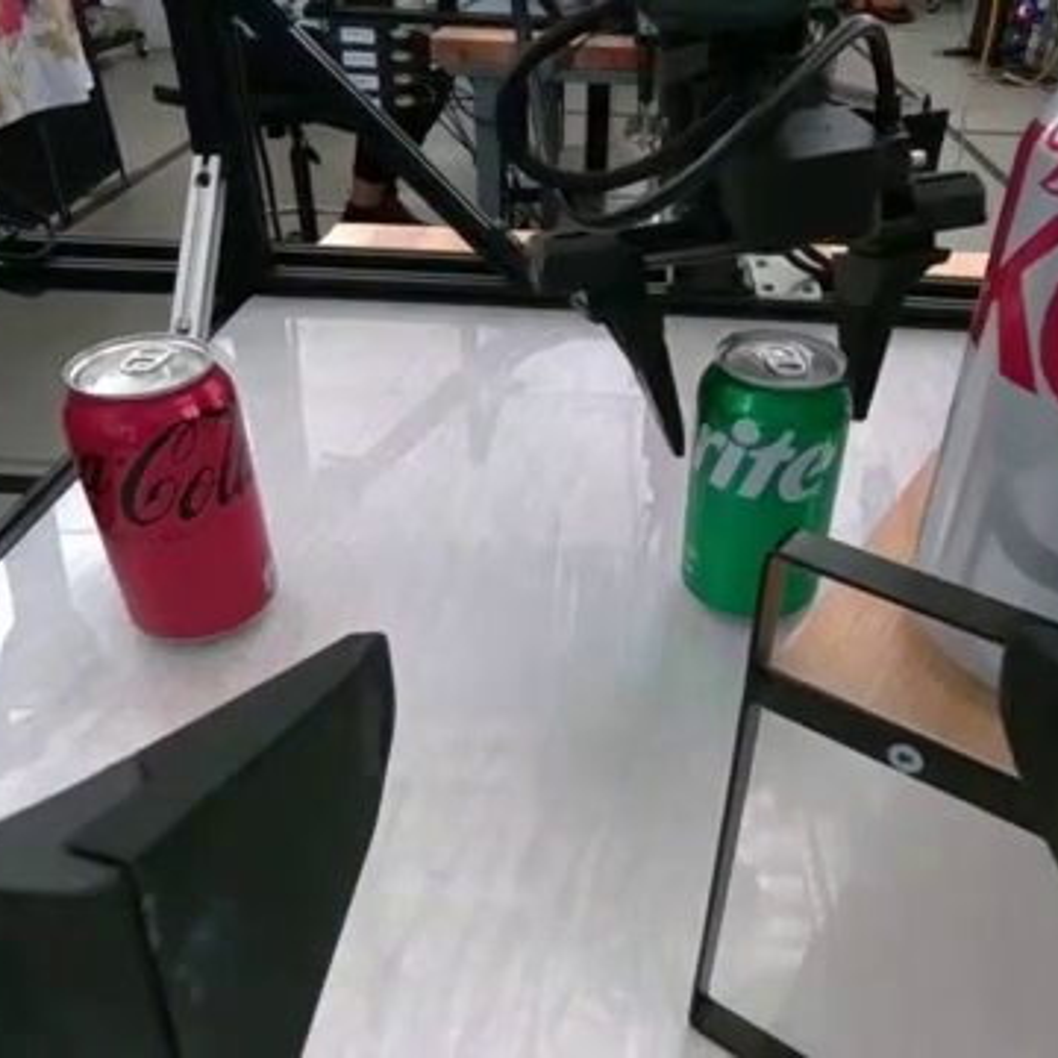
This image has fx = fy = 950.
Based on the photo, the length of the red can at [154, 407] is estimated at 13.3 cm.
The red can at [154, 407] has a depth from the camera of 36.4 cm.
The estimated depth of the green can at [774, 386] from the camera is 37.8 cm.
